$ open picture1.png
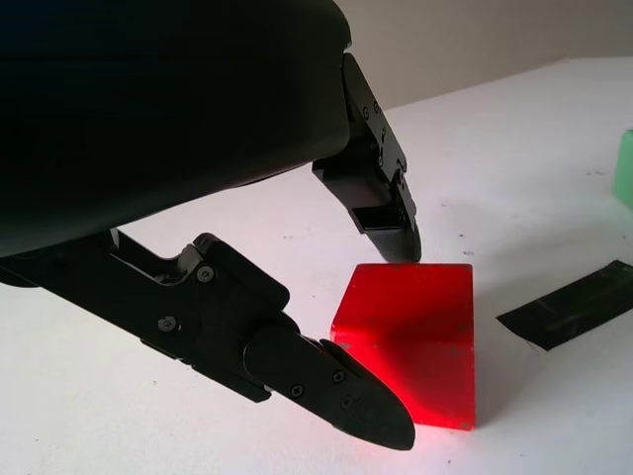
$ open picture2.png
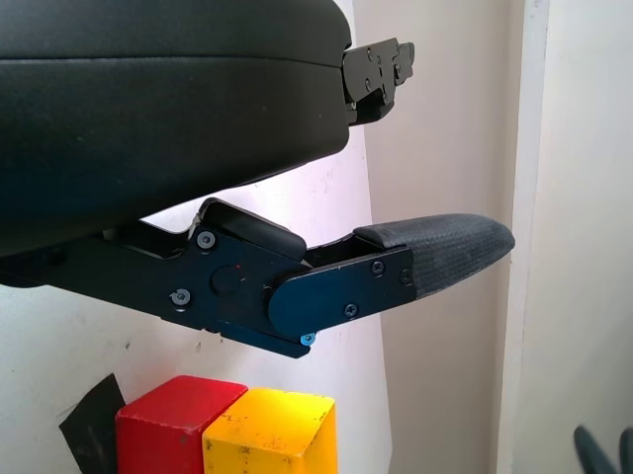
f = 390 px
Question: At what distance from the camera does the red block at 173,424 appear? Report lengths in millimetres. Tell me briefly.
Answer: The depth of the red block at 173,424 is 145 millimeters.

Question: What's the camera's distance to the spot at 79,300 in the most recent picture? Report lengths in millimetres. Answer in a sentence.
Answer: In camera coordinates, the spot at 79,300 in the most recent picture has a depth of 144 millimeters.

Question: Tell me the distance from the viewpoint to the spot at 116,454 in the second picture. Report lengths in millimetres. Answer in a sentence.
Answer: The spot at 116,454 in the second picture has a depth from the camera of 157 millimeters.

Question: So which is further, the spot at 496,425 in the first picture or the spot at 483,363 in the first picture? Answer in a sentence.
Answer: Comparing the spot at 483,363 in the first picture and the spot at 496,425 in the first picture, the more distant object is the spot at 483,363 in the first picture.

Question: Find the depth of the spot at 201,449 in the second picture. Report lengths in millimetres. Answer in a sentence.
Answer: As far as I can tell, the spot at 201,449 in the second picture is 145 millimeters from the camera.

